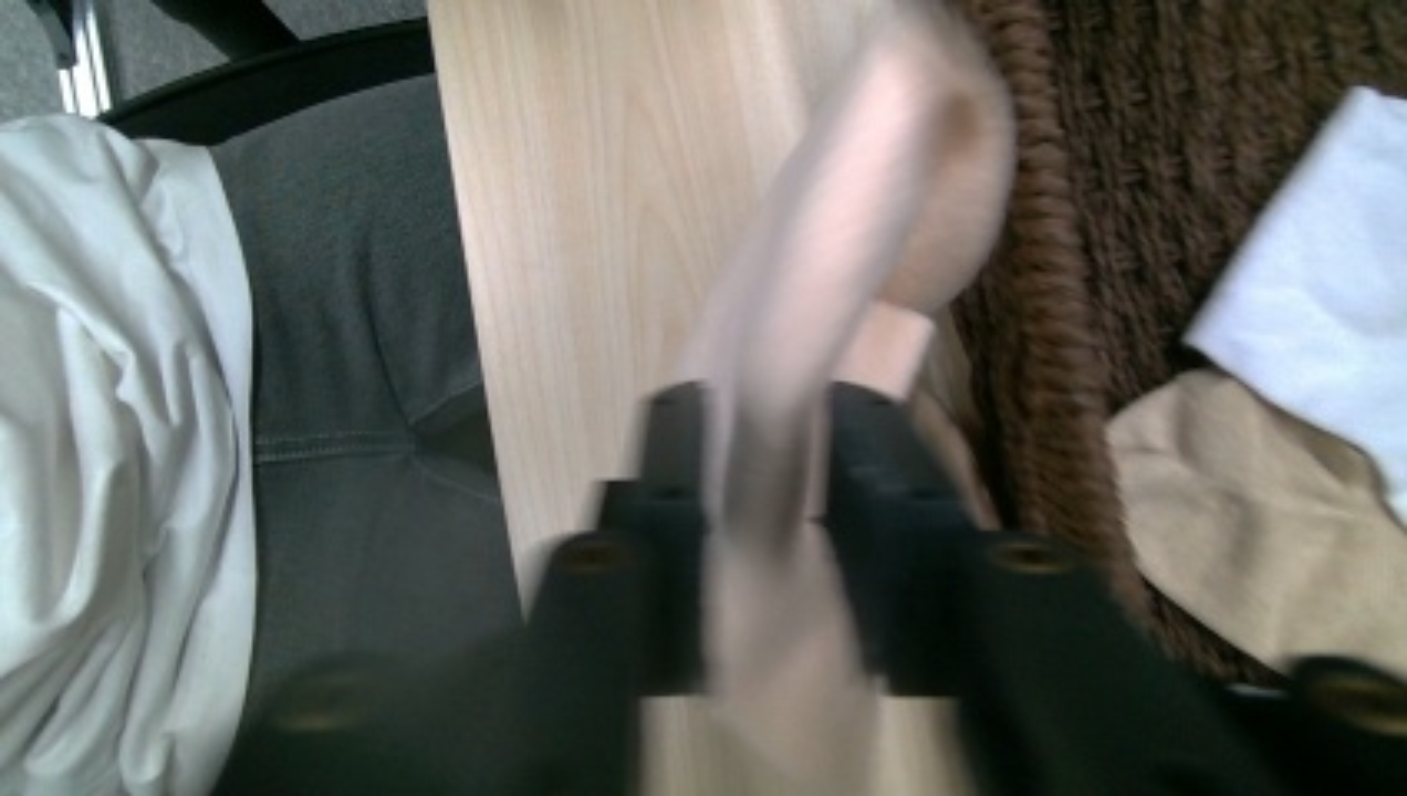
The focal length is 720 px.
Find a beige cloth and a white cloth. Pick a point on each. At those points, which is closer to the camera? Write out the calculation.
Beige cloth: pixel (1269, 538), depth ≈ 19.8 cm
White cloth: pixel (124, 290), depth ≈ 31.6 cm
Comparison: 19.8 < 31.6
Answer: beige cloth
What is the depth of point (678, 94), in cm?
24.9
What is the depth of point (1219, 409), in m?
0.199
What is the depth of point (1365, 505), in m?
0.193
